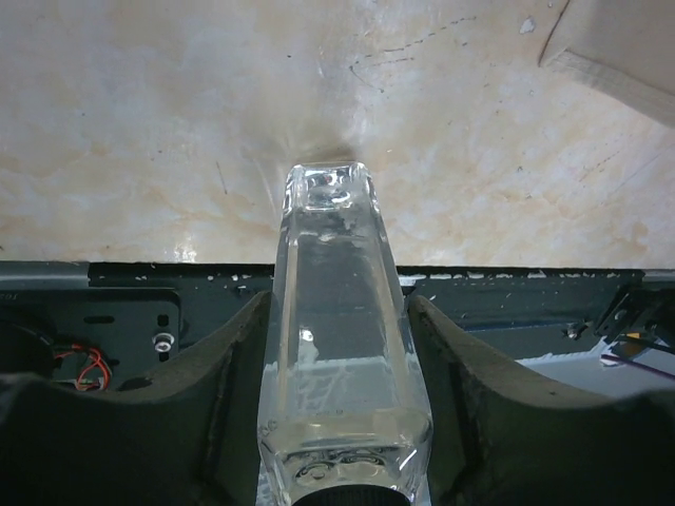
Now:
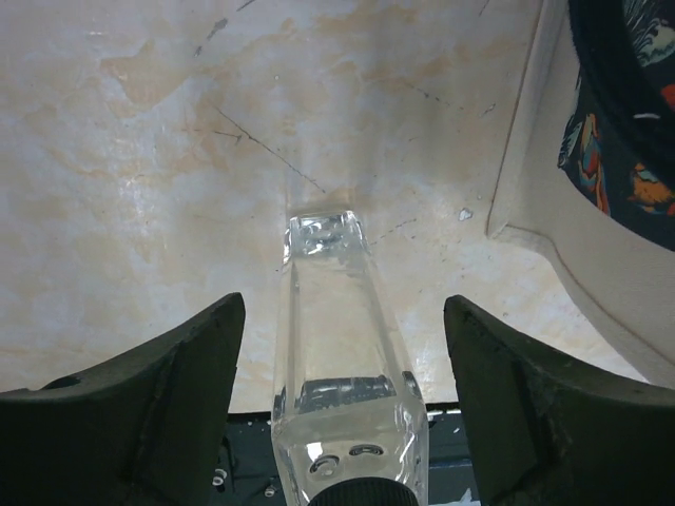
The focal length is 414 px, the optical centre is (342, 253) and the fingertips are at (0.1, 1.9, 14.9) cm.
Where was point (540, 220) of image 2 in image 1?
[606, 46]
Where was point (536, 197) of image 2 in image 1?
[612, 14]
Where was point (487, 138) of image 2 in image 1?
out of view
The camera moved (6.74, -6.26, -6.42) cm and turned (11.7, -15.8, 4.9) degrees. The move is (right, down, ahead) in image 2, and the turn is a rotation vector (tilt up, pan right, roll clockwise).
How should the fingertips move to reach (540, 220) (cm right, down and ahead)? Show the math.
Same point in image 1: (606, 46)
Lens distortion: small
With the camera's turn undone = (606, 46) rotated by (-11.7, 15.8, -4.9) degrees = (747, 79)
Parallax in x = 747 - 540 = 207 px
Pixels from centre = 747 - 342 = 405 px
Depth = (focal length · move right - pixels from centre · move ahead) / parallax = (414 · 6.74 - 405 · (-6.42)) / 207 = (2790.36 - (-2600.1)) / 207 = 5390.46 / 207 = 26.0 cm
Right of the camera = (x - centre x) · depth / focal length = (540 - 342) · 26.0 / 414 = 12.4 cm
Down from the camera = (y - centre y) · depth / focal length = (220 - 253) · 26.0 / 414 = -2.1 cm
Offset = (right, down, depth) - fingertips = (12.4, -2.1, 26.0) - (0.1, 1.9, 14.9) = (12.3, -4.0, 11.1) cm
Is that point where the fingertips would close? no
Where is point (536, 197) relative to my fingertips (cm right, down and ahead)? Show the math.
Same point in image 1: (612, 14)
Lens distortion: small
With the camera's turn undone = (612, 14) rotated by (-11.7, 15.8, -4.9) degrees = (746, 46)
Parallax in x = 746 - 536 = 210 px
Pixels from centre = 746 - 342 = 404 px
Depth = (focal length · move right - pixels from centre · move ahead) / parallax = (414 · 6.74 - 404 · (-6.42)) / 210 = (2790.36 - (-2593.68)) / 210 = 5384.04 / 210 = 25.6 cm
Right of the camera = (x - centre x) · depth / focal length = (536 - 342) · 25.6 / 414 = 12.0 cm
Down from the camera = (y - centre y) · depth / focal length = (197 - 253) · 25.6 / 414 = -3.5 cm
Offset = (right, down, depth) - fingertips = (12.0, -3.5, 25.6) - (0.1, 1.9, 14.9) = (11.9, -5.4, 10.7) cm
Is that point where the fingertips would close? no
